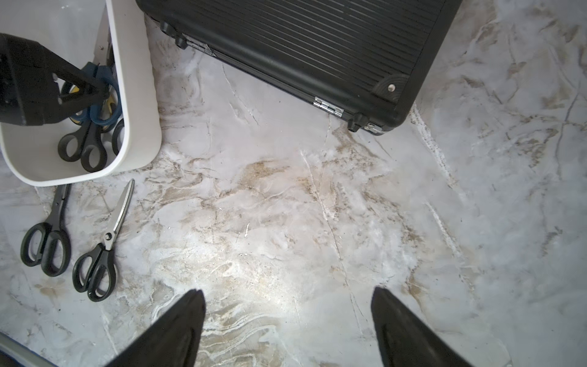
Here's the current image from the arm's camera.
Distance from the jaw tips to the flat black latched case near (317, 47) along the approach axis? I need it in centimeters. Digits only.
15.9
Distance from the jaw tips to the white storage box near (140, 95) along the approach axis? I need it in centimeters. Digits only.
18.4
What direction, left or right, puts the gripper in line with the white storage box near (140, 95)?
left
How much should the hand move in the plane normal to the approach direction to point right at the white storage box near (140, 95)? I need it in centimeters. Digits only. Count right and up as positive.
[-17.0, 6.6]
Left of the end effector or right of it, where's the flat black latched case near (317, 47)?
right
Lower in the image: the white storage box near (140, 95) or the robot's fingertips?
the robot's fingertips
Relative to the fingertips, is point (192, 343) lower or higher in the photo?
lower
